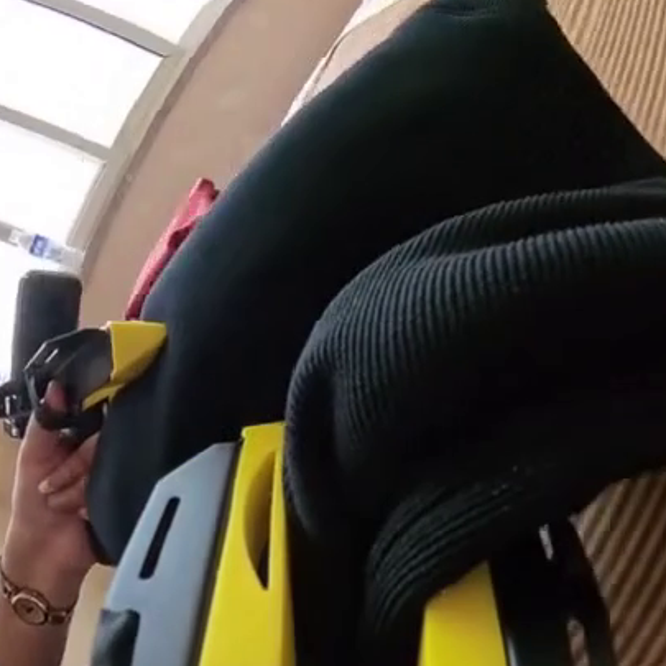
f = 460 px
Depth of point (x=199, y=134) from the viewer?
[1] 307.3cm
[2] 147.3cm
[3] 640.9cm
[2] 147.3cm
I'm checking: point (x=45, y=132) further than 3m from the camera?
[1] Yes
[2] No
[2] No
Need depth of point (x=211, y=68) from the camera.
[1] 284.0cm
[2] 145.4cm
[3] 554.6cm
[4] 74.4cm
[2] 145.4cm
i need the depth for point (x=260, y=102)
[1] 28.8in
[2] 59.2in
[2] 59.2in
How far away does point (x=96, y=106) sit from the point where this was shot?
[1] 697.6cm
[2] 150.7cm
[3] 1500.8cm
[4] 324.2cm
[2] 150.7cm
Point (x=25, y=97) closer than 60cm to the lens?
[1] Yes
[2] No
[2] No
